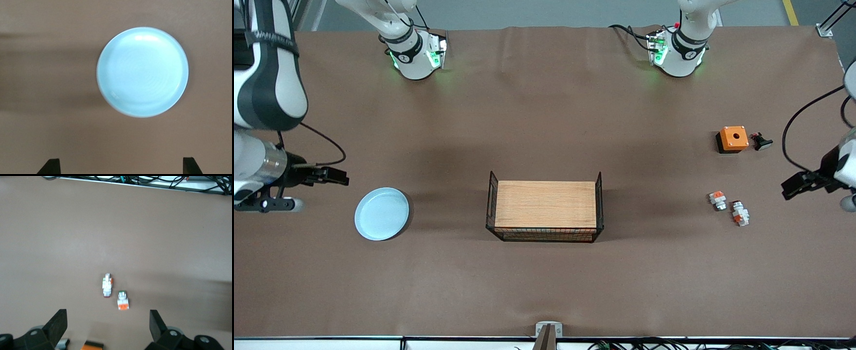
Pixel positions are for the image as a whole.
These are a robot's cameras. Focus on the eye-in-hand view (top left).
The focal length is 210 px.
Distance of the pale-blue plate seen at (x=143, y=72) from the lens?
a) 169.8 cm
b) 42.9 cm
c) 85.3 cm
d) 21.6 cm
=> b
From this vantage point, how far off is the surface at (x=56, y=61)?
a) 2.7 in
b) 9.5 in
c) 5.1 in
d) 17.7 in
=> d
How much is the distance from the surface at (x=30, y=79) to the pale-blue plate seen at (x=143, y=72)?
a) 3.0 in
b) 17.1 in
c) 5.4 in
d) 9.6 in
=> d
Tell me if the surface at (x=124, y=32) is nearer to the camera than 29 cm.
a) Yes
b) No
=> b
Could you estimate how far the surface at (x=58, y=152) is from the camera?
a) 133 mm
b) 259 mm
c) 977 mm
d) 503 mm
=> d
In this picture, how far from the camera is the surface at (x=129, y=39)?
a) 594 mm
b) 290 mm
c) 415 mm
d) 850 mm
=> c
